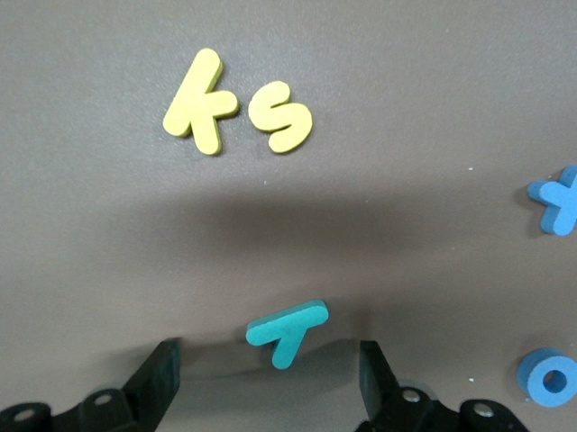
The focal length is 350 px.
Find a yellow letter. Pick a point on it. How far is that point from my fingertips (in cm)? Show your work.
Where the fingertips would meet: pixel (269, 351), depth ≈ 16.4 cm
Yellow letter: pixel (195, 108), depth ≈ 12.8 cm
Forward = object depth − fingertip depth = 12.8 − 16.4 = -3.6 cm
Right of the fingertips ≈ -2.5 cm
Down from the fingertips ≈ -10.3 cm
Distance = √(forward² + right² + down²) = √((-3.6)² + (-2.5)² + (-10.3)²) = 11.2 cm
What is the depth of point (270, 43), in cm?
13.2
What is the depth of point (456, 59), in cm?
13.7
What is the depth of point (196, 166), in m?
0.138
